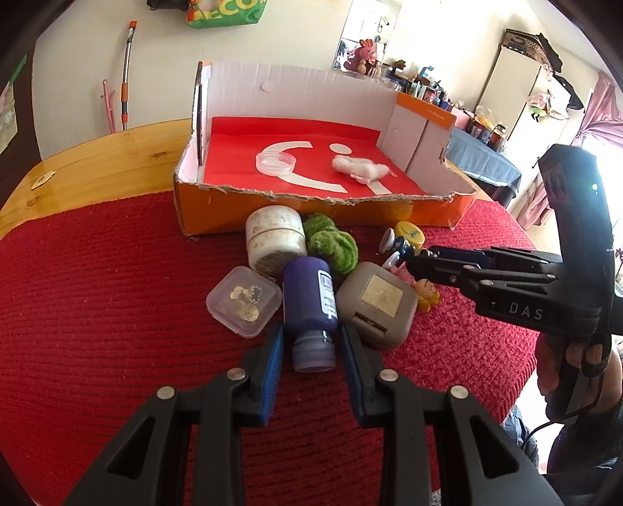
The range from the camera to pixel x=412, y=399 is 6.2 cm.
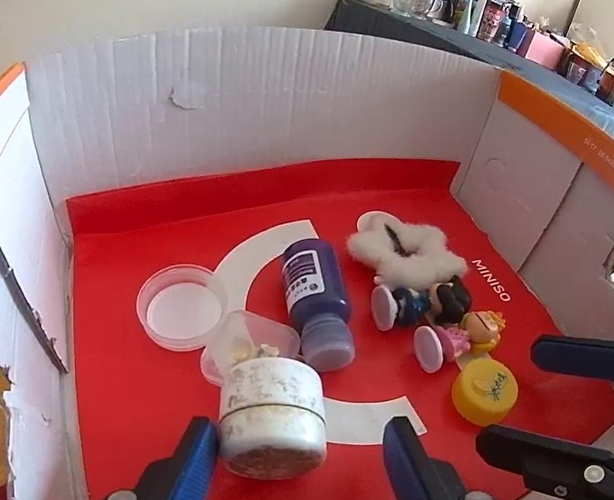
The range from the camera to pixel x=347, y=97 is 21.2 cm.
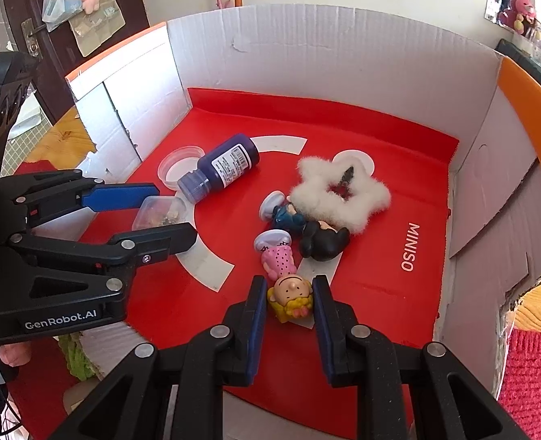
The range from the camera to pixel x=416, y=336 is 10.2 cm.
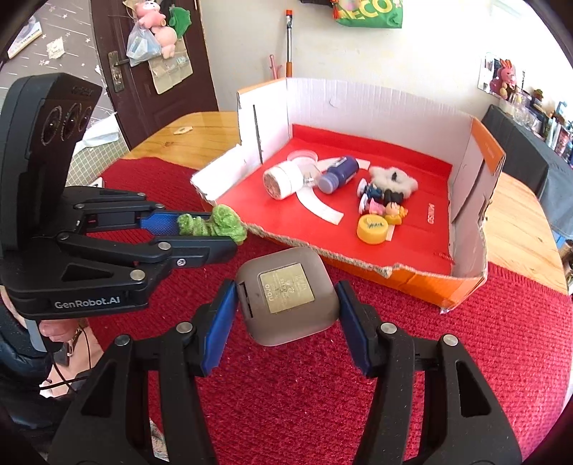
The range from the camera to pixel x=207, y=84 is 136.5 cm.
